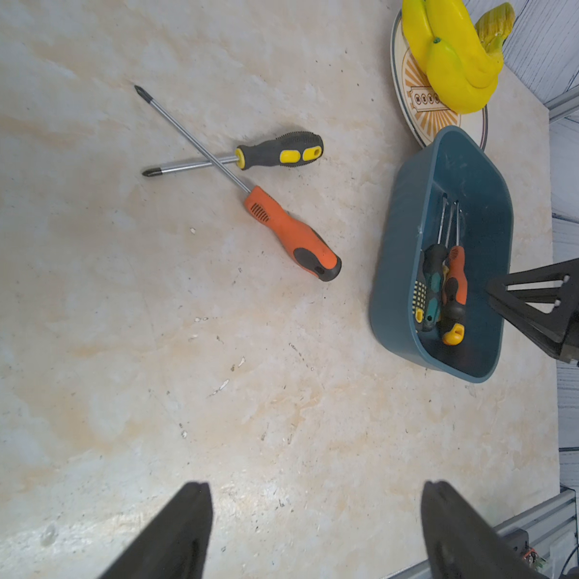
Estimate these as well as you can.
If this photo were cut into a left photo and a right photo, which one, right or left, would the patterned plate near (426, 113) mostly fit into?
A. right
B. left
A
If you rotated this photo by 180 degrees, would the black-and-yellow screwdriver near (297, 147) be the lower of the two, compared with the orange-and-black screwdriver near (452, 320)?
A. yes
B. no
A
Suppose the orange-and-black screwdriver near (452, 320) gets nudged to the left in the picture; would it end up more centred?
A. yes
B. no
A
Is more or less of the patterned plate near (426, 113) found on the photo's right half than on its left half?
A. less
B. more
B
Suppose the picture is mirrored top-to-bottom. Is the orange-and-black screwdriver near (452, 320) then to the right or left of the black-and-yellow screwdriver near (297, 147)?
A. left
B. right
B
